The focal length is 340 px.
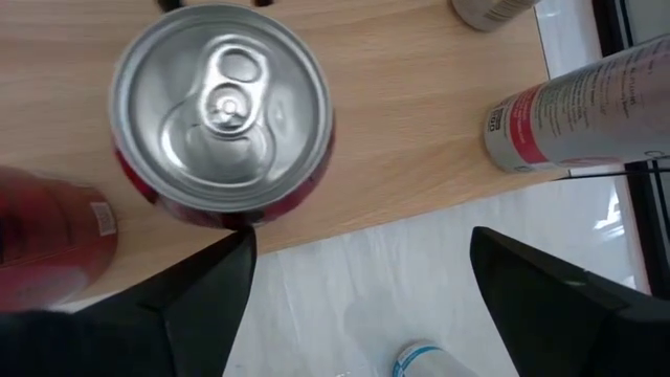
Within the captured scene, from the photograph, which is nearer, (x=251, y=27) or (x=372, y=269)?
(x=251, y=27)

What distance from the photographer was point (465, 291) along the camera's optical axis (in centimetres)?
28.9

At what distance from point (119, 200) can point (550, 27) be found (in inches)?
15.44

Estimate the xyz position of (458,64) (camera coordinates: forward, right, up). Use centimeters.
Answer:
(24.5, 9.1, 9.0)

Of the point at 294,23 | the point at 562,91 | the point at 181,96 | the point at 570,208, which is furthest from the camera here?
the point at 570,208

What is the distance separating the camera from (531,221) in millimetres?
309

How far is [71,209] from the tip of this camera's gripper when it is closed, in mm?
127

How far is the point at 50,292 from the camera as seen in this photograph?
4.96 inches

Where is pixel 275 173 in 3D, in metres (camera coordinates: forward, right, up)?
(0.089, -0.015, 0.004)

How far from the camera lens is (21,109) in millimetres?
180

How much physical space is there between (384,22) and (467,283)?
0.719 feet

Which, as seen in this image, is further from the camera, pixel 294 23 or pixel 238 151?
pixel 294 23

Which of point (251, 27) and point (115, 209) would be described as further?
point (115, 209)

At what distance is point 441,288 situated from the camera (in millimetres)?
284

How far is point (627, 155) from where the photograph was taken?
0.166 metres

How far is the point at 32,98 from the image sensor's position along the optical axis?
18.1 cm

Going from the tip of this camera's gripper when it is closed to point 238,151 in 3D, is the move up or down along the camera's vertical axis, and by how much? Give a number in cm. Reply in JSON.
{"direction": "up", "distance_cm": 2.8}

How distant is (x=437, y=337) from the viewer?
0.923 feet

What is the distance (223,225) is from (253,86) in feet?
0.127

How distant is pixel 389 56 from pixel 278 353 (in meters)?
0.228

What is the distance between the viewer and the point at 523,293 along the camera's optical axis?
0.272 feet

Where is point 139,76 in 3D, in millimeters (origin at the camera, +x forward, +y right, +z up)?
(83, -48, 28)

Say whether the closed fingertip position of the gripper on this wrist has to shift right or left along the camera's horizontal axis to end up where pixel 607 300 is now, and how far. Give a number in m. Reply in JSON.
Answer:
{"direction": "right", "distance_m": 0.041}

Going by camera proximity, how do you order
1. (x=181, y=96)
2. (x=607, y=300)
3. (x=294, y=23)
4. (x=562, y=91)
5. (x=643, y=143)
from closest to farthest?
(x=607, y=300) → (x=181, y=96) → (x=643, y=143) → (x=562, y=91) → (x=294, y=23)

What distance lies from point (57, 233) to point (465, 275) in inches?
10.96

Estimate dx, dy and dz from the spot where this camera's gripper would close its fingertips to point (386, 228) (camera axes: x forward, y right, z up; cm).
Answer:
(16.5, 3.3, -1.4)

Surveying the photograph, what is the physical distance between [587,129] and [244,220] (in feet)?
0.579
